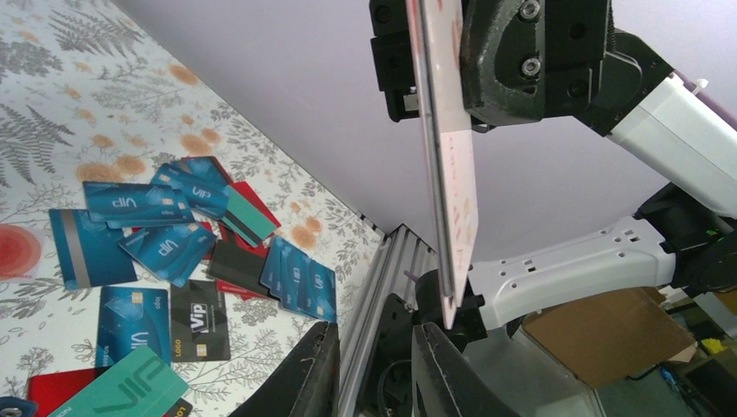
<question>Suppose the picture is drawn on a screen starting at its bottom row. Which shows up first, the teal card seen at [122, 391] or the blue credit cards seen at [139, 201]?</question>
<answer>the teal card</answer>
<question>Would panning the wrist camera slightly left bring the blue credit cards seen at [139, 201] nearer the image centre?</question>
<answer>yes</answer>
<question>If a tag for the gripper must sit beside it facing the blue credit cards seen at [139, 201], should it go on the gripper's left or right side?</question>
<answer>left</answer>
